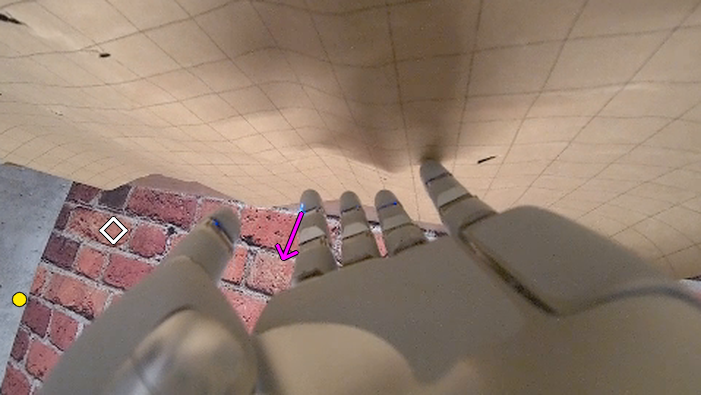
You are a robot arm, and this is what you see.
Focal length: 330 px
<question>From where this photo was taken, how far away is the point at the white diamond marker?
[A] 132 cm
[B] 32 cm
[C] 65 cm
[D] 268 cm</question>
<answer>C</answer>
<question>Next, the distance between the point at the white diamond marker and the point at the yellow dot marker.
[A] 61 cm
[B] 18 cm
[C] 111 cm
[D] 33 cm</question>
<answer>D</answer>
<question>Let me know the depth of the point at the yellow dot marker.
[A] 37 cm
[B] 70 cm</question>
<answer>B</answer>
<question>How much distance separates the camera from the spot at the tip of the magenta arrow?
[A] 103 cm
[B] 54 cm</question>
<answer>B</answer>
